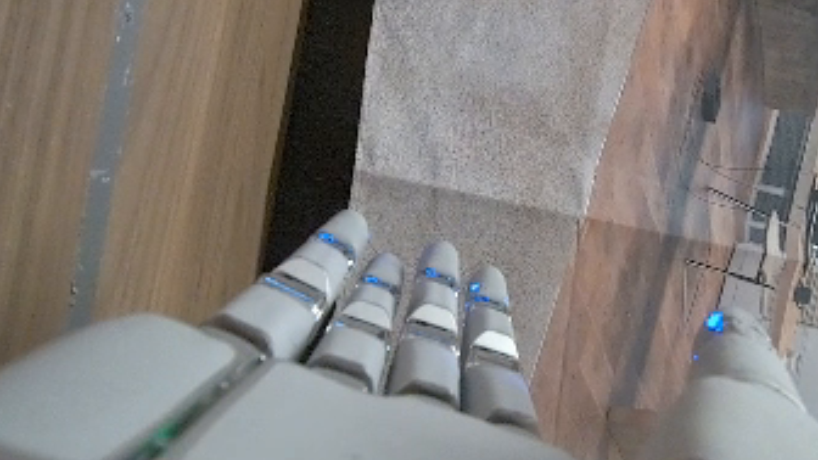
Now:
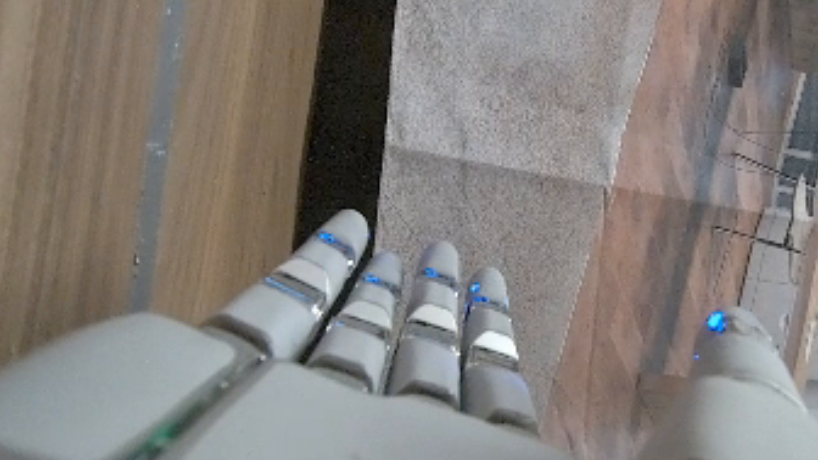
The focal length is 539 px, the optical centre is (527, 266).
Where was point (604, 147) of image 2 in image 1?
[578, 177]
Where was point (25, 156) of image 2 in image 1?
out of view
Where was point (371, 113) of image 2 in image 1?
[341, 137]
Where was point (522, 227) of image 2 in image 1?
[493, 255]
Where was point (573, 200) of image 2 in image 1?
[546, 230]
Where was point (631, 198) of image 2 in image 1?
[604, 229]
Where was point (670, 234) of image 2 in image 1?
[643, 267]
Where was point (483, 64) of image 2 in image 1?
[457, 91]
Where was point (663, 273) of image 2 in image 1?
[634, 305]
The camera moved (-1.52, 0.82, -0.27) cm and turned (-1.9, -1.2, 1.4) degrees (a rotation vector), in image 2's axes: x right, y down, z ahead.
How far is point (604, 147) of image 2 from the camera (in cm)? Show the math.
Same point in image 1: (578, 177)
Lens distortion: small, but non-square pixels can throw off triangulation
Estimated depth ≈ 47.1 cm
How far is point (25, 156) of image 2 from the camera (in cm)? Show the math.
Same point in image 1: out of view, so can't triangulate
Estimated depth ≈ 15.7 cm
